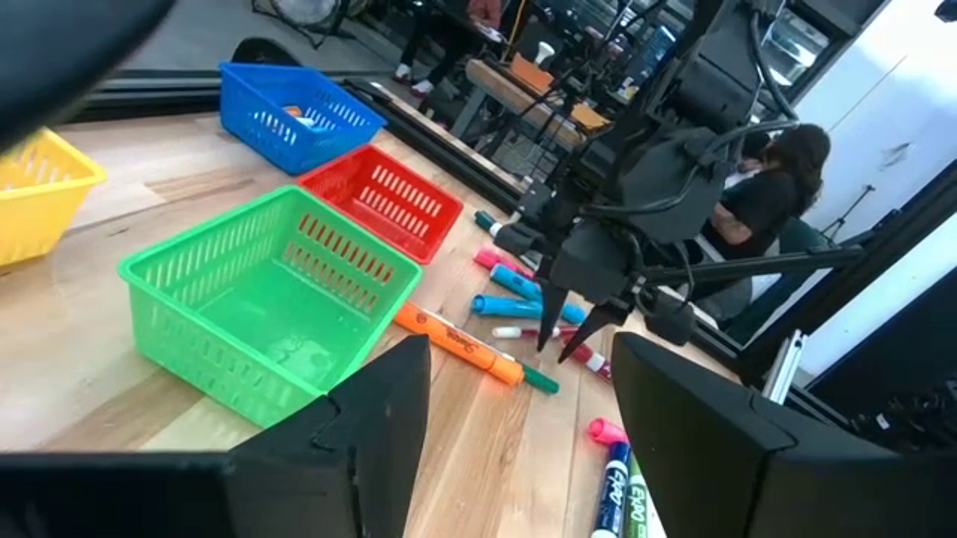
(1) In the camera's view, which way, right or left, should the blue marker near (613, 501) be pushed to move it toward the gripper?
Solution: Left
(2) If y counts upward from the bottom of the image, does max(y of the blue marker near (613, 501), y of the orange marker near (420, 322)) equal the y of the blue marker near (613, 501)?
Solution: No
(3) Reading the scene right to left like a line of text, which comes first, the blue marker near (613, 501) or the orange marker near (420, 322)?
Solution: The blue marker
